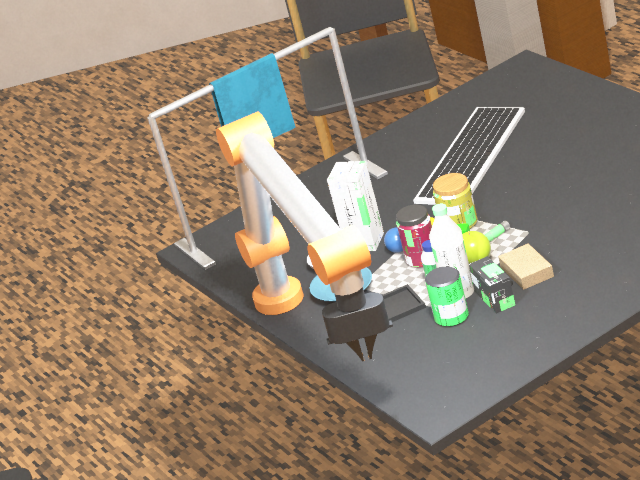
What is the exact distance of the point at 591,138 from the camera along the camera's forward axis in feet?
13.805

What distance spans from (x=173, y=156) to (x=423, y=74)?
130.1cm

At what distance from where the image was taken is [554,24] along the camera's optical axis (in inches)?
239.90

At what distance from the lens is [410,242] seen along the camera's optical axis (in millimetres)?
3865

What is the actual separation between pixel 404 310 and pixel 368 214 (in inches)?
12.03

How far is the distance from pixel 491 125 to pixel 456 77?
224.7 centimetres

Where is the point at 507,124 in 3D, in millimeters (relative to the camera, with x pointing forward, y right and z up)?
(4325, 465, 287)

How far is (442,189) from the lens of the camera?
394.0 centimetres

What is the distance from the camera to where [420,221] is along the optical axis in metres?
3.842

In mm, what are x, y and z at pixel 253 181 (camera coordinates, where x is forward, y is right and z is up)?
(3643, -139, 122)

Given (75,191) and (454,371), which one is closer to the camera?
(454,371)

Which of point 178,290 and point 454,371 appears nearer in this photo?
point 454,371

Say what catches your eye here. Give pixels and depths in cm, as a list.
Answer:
- bottle (450, 246): 369.0 cm
- can (446, 296): 364.2 cm

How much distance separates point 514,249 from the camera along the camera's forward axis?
3.823 metres

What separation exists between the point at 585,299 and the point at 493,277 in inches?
7.78

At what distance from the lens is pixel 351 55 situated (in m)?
5.864

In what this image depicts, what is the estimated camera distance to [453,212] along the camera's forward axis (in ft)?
12.970

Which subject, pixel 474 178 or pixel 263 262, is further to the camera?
pixel 474 178
